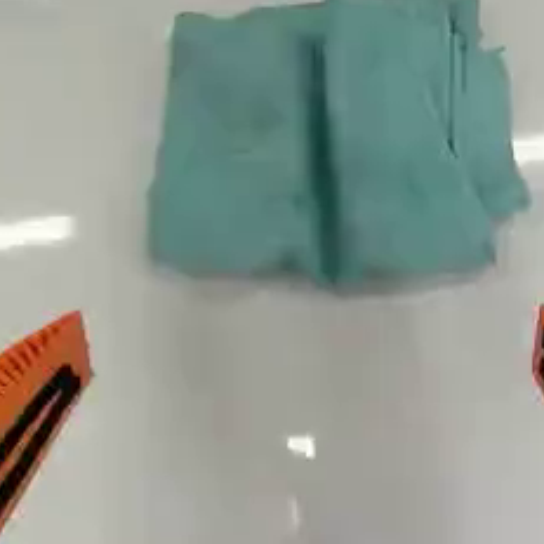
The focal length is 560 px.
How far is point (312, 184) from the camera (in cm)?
34.6
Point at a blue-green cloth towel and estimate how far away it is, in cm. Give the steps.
Location: (337, 133)
Endpoints: (163, 144), (509, 134)
Apparent size = sqrt((509 - 163)^2 + (144 - 134)^2) = 346 px
True size: about 22.2 cm
Depth = focal length * true size / apparent size = 560 * 22.2 / 346 = 35.9 cm
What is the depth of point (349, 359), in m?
0.327
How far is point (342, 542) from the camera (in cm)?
29.3
